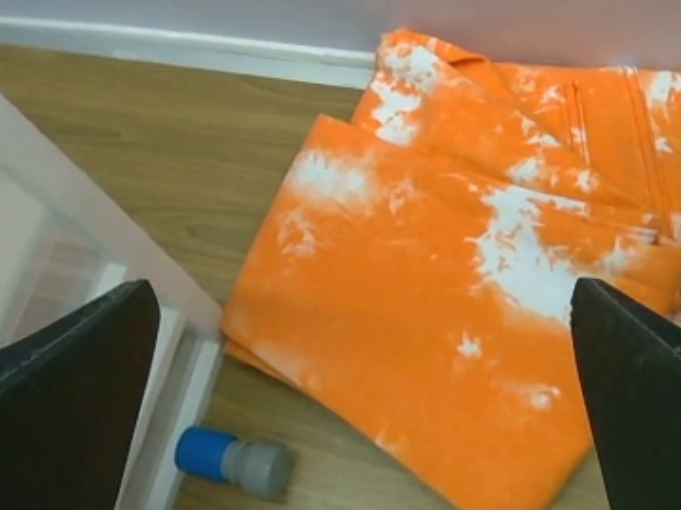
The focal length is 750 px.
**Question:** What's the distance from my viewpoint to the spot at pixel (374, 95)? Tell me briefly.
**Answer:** 0.534 m or so.

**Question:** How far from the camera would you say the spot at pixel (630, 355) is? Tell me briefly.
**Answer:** Approximately 0.111 m.

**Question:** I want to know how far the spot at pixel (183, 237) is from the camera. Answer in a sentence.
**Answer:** The depth is 0.551 m.

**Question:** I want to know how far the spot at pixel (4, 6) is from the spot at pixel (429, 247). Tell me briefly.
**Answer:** Estimated: 0.480 m.

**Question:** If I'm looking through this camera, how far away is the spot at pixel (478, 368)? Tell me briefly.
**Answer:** Roughly 0.442 m.

